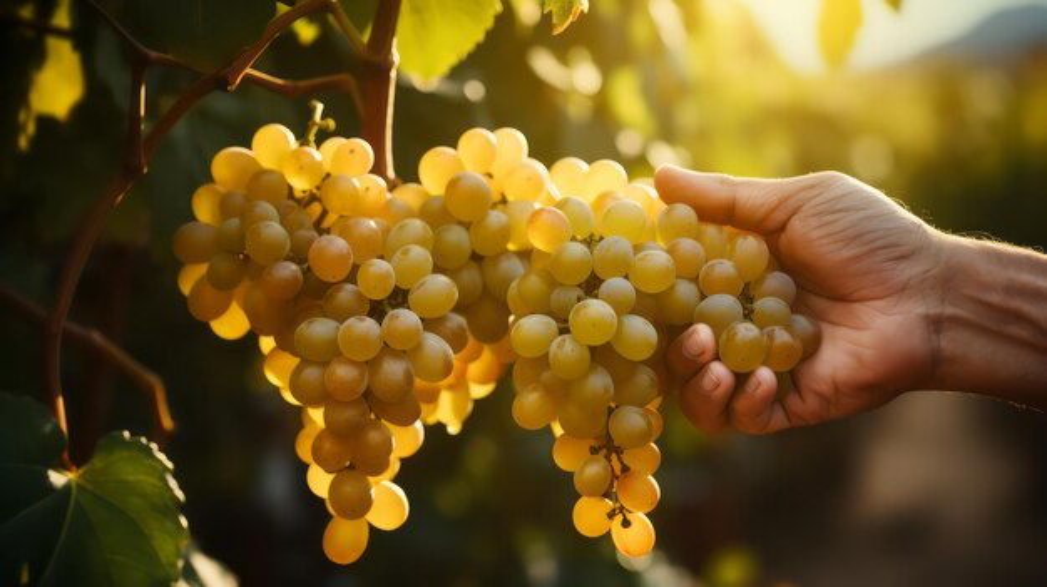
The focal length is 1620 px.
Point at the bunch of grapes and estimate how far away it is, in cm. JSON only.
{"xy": [470, 310], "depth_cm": 65.7}
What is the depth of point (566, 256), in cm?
63.2
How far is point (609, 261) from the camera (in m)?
0.639
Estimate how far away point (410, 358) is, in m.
0.620
